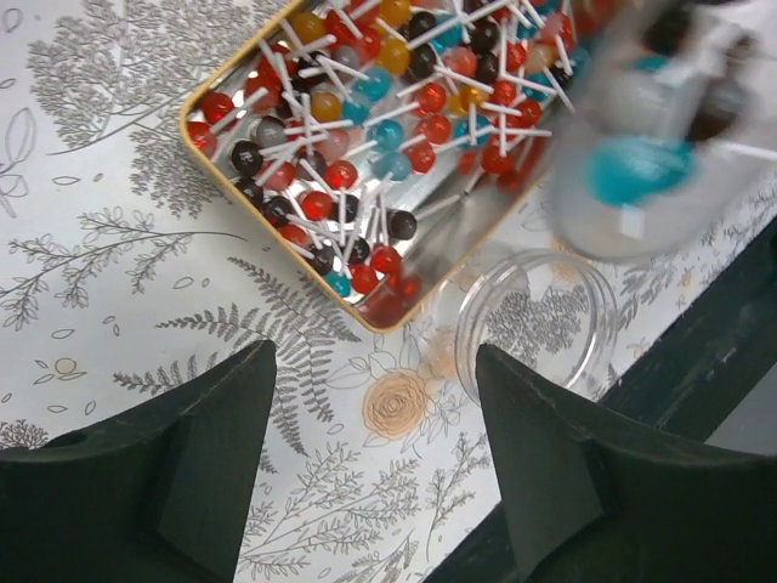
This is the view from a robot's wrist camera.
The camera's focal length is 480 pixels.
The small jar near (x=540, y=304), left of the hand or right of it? right
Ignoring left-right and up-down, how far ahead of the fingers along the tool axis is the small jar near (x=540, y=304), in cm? about 10.1 centimeters
